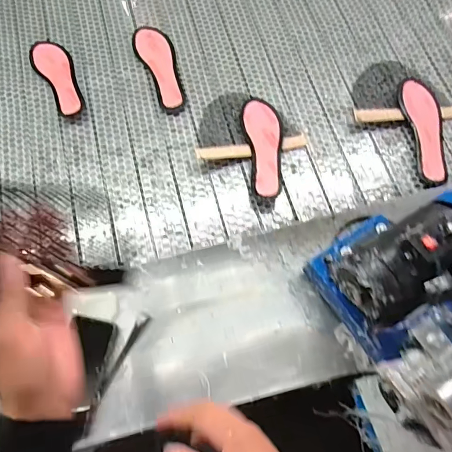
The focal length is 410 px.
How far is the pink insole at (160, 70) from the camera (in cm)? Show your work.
Endpoints: (142, 26), (181, 108)
Real size ≈ 19.5 cm
Apparent size = sqrt((181 - 142)^2 + (108 - 26)^2) = 91 px
Distance = focal length * real size / apparent size = 410 * 19.5 / 91 = 87.9 cm
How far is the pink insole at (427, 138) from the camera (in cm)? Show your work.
Endpoints: (412, 78), (442, 183)
Real size ≈ 21.2 cm
Apparent size = sqrt((442 - 412)^2 + (183 - 78)^2) = 109 px
Distance = focal length * real size / apparent size = 410 * 21.2 / 109 = 79.7 cm
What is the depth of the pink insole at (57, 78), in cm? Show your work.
Endpoints: (38, 41), (80, 112)
Real size ≈ 17.7 cm
Apparent size = sqrt((80 - 38)^2 + (112 - 41)^2) = 82 px
Distance = focal length * real size / apparent size = 410 * 17.7 / 82 = 88.5 cm
